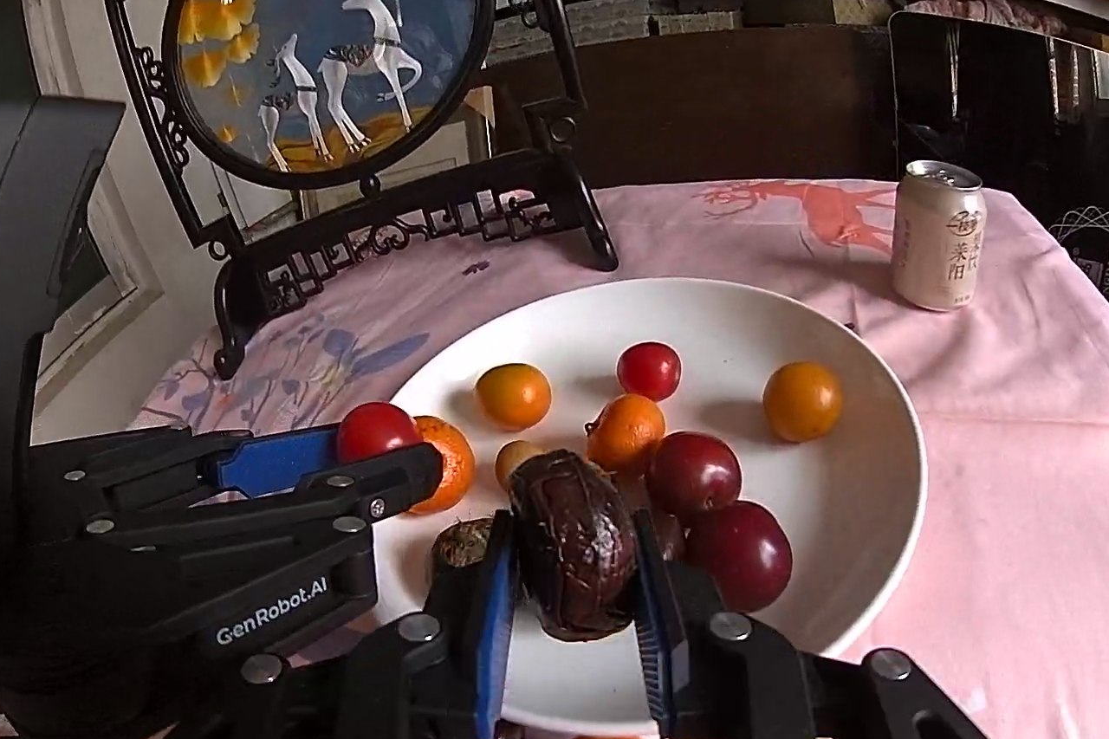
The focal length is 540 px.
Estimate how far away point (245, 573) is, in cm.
7.4
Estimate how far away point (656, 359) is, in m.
0.260
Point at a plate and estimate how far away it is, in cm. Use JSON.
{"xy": [870, 416], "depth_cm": 21.4}
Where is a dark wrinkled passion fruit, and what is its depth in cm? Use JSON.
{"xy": [575, 546], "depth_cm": 9.9}
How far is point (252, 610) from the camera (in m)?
0.070
